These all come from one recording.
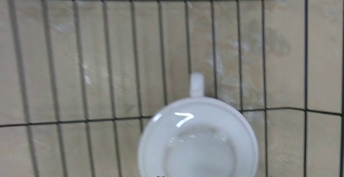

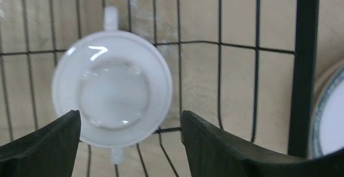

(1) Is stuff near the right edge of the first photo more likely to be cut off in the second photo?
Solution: no
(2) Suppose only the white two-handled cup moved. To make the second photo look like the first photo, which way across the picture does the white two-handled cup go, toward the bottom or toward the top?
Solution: toward the bottom
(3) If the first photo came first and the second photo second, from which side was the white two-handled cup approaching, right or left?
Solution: right
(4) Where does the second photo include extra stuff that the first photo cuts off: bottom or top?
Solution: bottom
